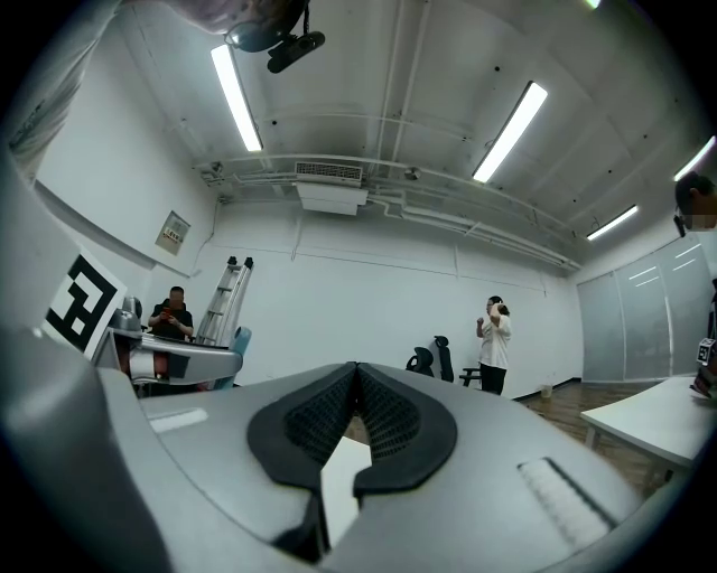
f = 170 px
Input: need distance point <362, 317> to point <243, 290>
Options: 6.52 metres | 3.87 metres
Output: 6.52 metres
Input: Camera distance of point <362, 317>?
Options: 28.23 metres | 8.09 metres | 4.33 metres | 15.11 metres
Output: 8.09 metres
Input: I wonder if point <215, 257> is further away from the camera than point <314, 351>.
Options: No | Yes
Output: Yes
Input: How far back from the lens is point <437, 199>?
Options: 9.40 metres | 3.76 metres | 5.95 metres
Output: 9.40 metres
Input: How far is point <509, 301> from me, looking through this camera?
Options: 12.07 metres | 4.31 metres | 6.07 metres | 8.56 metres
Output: 8.56 metres
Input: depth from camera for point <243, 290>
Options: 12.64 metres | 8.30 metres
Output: 8.30 metres
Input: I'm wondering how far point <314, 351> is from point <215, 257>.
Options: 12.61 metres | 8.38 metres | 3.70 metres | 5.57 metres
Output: 8.38 metres
